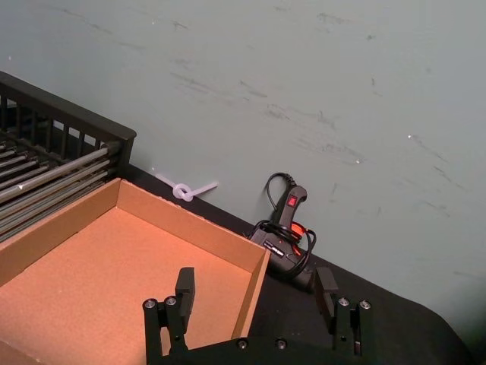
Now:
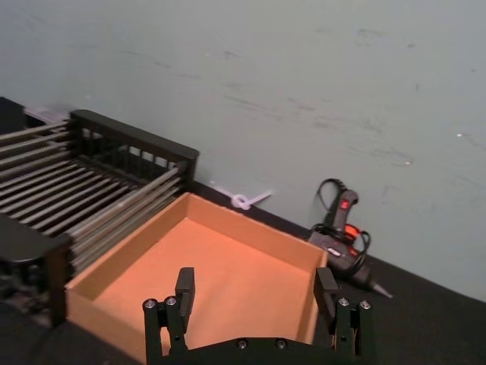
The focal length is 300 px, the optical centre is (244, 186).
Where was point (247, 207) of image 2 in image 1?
[190, 199]
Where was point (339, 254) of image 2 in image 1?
[283, 253]
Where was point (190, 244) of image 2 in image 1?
[118, 237]
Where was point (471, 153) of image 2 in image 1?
[418, 156]
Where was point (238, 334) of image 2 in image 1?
hidden
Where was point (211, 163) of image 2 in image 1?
[152, 148]
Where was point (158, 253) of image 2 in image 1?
[75, 247]
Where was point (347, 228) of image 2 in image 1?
[293, 226]
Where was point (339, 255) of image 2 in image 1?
[283, 254]
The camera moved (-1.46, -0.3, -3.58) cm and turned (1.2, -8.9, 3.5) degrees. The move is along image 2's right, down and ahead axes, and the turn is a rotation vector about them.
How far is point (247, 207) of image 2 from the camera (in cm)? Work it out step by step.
Same point in image 1: (190, 199)
Lens distortion: small
Without the rotation = (190, 199) rotated by (-1.2, 8.9, -3.5) degrees = (238, 207)
Parallax in x = 238 - 247 = -9 px, too small to triangulate
Estimated depth ~ 48.7 cm
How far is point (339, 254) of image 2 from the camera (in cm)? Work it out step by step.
Same point in image 1: (283, 253)
Lens distortion: small
Without the rotation = (283, 253) rotated by (-1.2, 8.9, -3.5) degrees = (337, 258)
Parallax in y = 258 - 254 = 4 px, too small to triangulate
Estimated depth ~ 38.0 cm
